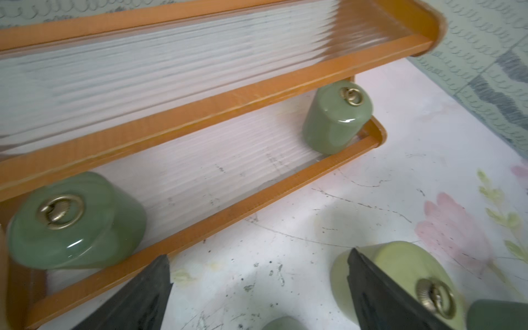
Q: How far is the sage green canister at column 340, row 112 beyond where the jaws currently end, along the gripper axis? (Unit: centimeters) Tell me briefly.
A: Something like 16.3 cm.
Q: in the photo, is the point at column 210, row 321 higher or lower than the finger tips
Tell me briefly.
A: The point at column 210, row 321 is lower in the photo.
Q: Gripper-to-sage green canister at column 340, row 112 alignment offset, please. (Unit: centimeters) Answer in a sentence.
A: Translate 9.7 cm to the right and 3.5 cm up.
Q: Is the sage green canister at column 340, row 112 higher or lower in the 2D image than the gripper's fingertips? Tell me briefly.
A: In the 2D image, the sage green canister at column 340, row 112 appears higher than the gripper's fingertips.
